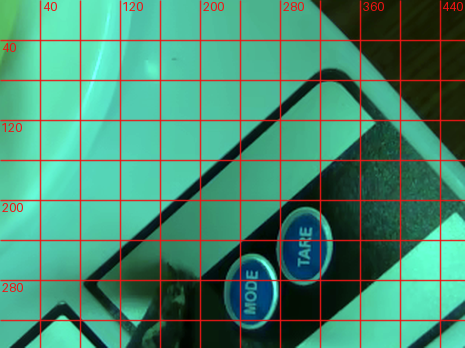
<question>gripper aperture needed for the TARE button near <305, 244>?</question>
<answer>~1.1 cm</answer>
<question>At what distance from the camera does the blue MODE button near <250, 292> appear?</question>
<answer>~9.7 cm</answer>
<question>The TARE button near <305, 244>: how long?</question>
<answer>~1.6 cm</answer>
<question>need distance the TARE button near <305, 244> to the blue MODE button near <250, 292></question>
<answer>~1.5 cm</answer>
